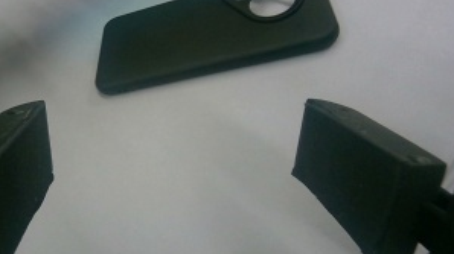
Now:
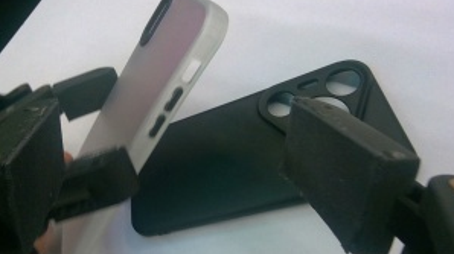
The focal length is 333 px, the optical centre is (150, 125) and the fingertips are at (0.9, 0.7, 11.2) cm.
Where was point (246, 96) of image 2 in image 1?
out of view
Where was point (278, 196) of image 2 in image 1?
[235, 55]
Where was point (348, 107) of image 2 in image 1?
out of view
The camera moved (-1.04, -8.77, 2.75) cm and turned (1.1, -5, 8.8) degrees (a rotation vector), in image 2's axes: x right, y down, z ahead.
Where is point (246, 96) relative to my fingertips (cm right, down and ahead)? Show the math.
Same point in image 1: out of view, so can't triangulate
Depth by eye ≈ 22.0 cm
Right of the camera = (x - centre x) · depth / focal length = (246 - 150) · 22.0 / 333 = 6.3 cm
Down from the camera = (y - centre y) · depth / focal length = (96 - 125) · 22.0 / 333 = -1.9 cm
From the fingertips = (right, down, depth) - fingertips = (6.3, -1.9, 22.0) - (0.9, 0.7, 11.2) = (5.4, -2.6, 10.8) cm
Would closing now pinch that exact spot? no
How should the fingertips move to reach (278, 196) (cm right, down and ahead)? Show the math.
Same point in image 1: (235, 55)
Lens distortion: small
Without the rotation = (235, 55) rotated by (-1.1, 5, -8.8) degrees = (255, 45)
Parallax in y = 45 - 196 = -151 px
Pixels from centre = 45 - 125 = -80 px
Depth = (focal length · move down - pixels from centre · move ahead) / parallax = (333 · (-8.77) - (-80) · 2.75) / (-151) = (-2920.41 - (-220)) / (-151) = -2700.41 / (-151) = 17.9 cm
Right of the camera = (x - centre x) · depth / focal length = (278 - 150) · 17.9 / 333 = 6.9 cm
Down from the camera = (y - centre y) · depth / focal length = (196 - 125) · 17.9 / 333 = 3.8 cm
From the fingertips = (right, down, depth) - fingertips = (6.9, 3.8, 17.9) - (0.9, 0.7, 11.2) = (6.0, 3.1, 6.7) cm
Would closing now pinch that exact spot? no
